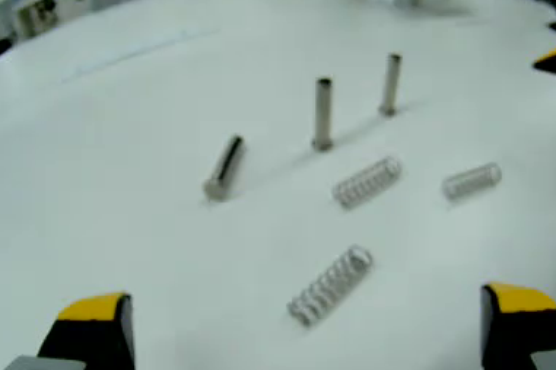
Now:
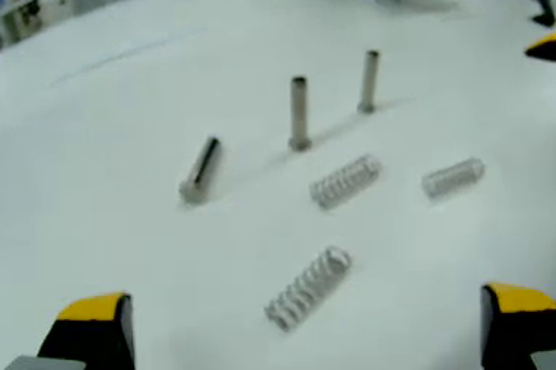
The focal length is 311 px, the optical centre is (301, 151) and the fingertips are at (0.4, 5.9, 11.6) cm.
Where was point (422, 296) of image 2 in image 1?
[439, 296]
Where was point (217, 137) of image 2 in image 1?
[241, 136]
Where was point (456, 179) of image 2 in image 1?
[474, 183]
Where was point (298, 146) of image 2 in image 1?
[321, 146]
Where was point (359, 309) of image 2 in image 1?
[379, 307]
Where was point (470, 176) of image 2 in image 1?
[488, 181]
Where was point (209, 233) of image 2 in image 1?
[230, 231]
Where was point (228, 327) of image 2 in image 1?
[247, 323]
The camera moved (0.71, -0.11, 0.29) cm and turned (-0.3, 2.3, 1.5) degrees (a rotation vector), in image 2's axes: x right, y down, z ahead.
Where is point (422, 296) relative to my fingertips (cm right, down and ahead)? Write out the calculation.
Match in image 1: (439, 296)
Lens distortion: too large to triangulate
Depth ~ 14.6 cm
Right of the camera ~ 6.5 cm
Down from the camera ~ 7.8 cm
From the fingertips = (right, down, depth) - fingertips = (6.5, 7.8, 14.6) - (0.4, 5.9, 11.6) = (6.1, 1.9, 3.0) cm
Would the fingertips close on that exact spot? no
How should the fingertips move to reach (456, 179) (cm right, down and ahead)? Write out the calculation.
Match in image 1: (474, 183)
Lens distortion: too large to triangulate
Depth ~ 20.1 cm
Right of the camera ~ 11.0 cm
Down from the camera ~ 2.0 cm
From the fingertips = (right, down, depth) - fingertips = (11.0, 2.0, 20.1) - (0.4, 5.9, 11.6) = (10.6, -3.9, 8.5) cm
Would the fingertips close on that exact spot? no
